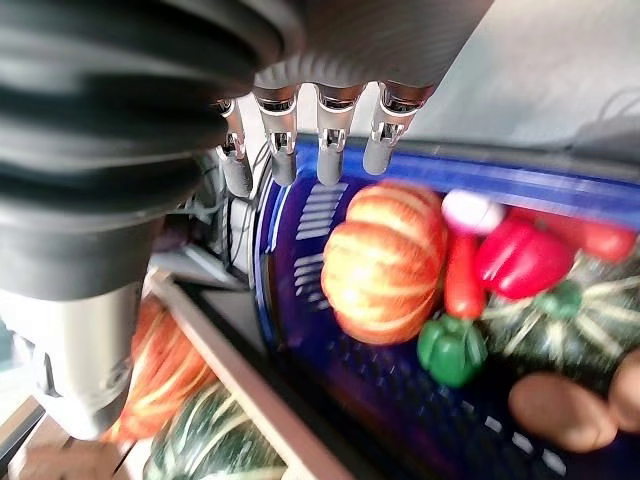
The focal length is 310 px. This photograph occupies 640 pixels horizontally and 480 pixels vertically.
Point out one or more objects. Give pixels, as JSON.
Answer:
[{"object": "green striped squash", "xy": [215, 450]}, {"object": "pumpkin", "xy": [385, 260]}]

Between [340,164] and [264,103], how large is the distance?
2.81 inches

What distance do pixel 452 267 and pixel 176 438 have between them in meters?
0.39

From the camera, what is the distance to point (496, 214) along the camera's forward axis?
0.35m

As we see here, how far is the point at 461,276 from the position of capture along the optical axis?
1.215ft

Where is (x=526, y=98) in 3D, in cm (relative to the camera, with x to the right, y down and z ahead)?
(31.1, -21.8, 44.5)

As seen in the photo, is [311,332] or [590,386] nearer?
[590,386]

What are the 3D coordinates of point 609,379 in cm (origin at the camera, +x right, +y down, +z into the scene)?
(31.3, 12.9, 32.2)

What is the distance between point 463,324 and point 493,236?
0.360 feet

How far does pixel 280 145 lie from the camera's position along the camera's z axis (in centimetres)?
15.4

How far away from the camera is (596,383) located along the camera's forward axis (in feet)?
1.07

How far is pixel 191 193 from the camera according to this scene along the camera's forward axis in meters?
0.06

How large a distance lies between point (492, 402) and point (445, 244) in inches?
7.67

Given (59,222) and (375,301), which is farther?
(375,301)

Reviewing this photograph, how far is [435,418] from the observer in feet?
1.24

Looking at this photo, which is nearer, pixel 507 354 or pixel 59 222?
pixel 59 222

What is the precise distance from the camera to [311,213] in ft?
1.34

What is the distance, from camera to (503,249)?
0.34 m
